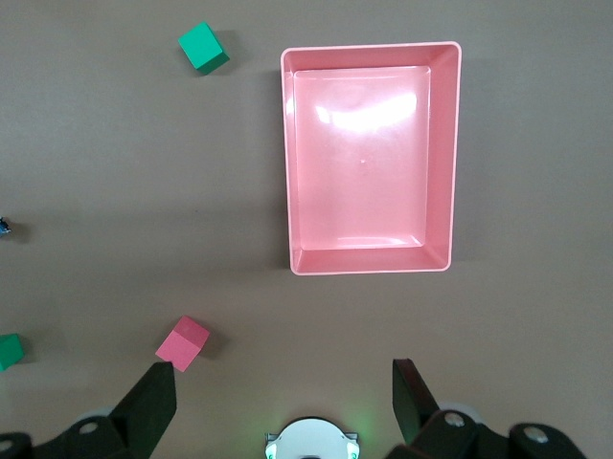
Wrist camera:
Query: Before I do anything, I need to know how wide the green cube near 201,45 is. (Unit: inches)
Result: That'd be about 1.9 in.
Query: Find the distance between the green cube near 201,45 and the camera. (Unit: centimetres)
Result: 53.7 cm.
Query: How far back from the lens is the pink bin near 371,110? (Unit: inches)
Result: That's 23.6 in.
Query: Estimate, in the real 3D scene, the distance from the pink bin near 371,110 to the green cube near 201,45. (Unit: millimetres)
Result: Around 275 mm.
